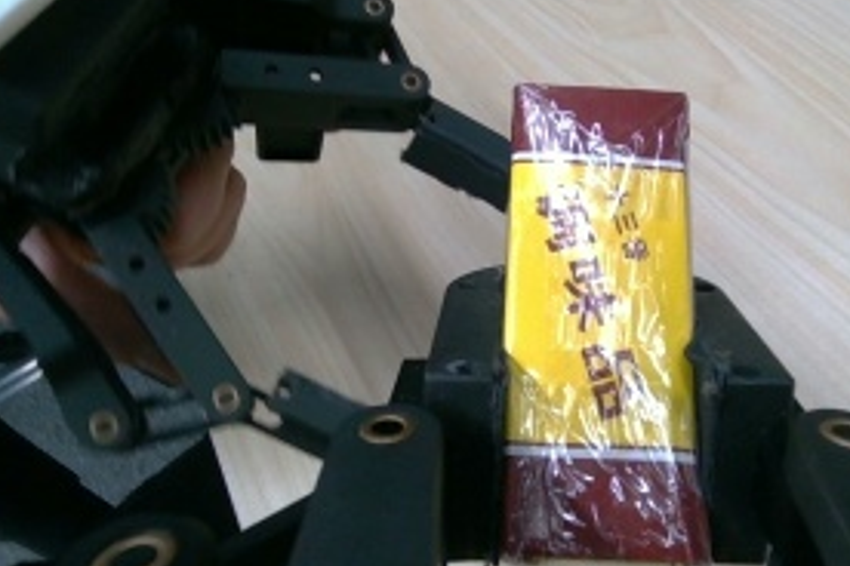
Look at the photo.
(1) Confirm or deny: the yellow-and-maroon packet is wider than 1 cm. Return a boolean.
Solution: True
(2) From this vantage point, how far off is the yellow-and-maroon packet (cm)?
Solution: Around 7.8 cm
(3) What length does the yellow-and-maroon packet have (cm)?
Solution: Around 6.2 cm
